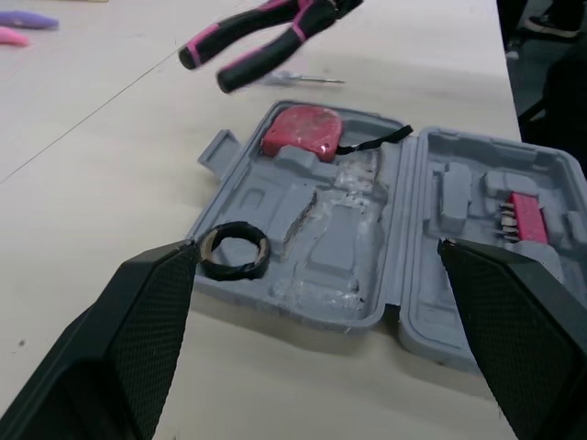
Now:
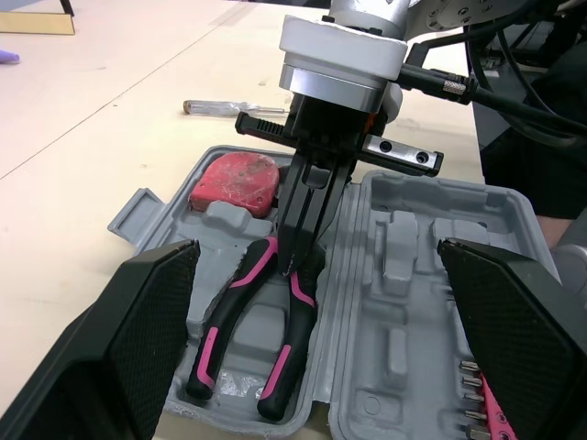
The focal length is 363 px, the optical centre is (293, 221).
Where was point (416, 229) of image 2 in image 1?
[470, 179]
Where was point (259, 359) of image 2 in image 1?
[333, 275]
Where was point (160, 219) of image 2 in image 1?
[238, 159]
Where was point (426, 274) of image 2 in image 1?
[478, 218]
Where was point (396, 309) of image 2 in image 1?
hidden
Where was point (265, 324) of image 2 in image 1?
[337, 247]
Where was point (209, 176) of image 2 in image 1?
[278, 125]
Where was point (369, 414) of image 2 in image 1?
[431, 320]
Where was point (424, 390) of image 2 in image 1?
hidden
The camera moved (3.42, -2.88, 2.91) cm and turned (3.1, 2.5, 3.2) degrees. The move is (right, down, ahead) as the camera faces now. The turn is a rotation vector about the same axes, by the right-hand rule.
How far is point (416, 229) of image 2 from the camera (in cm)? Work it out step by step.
In image 1: (470, 179)
Lens distortion: small
Without the rotation = (470, 179) rotated by (-3.1, -2.5, -3.2) degrees = (448, 190)
Parallax in y = 190 - 229 = -39 px
Pixels from centre = 190 - 221 = -31 px
Depth = (focal length · move down - pixels from centre · move ahead) / parallax = (363 · (-2.88) - (-31) · 2.91) / (-39) = (-1045.44 - (-90.21)) / (-39) = -955.23 / (-39) = 24.5 cm
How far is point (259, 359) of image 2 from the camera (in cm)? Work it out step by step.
In image 1: (333, 275)
Lens distortion: small
Without the rotation = (333, 275) rotated by (-3.1, -2.5, -3.2) degrees = (321, 293)
Parallax in y = 293 - 359 = -66 px
Pixels from centre = 293 - 221 = 72 px
Depth = (focal length · move down - pixels from centre · move ahead) / parallax = (363 · (-2.88) - 72 · 2.91) / (-66) = (-1045.44 - 209.52) / (-66) = -1254.96 / (-66) = 19.0 cm
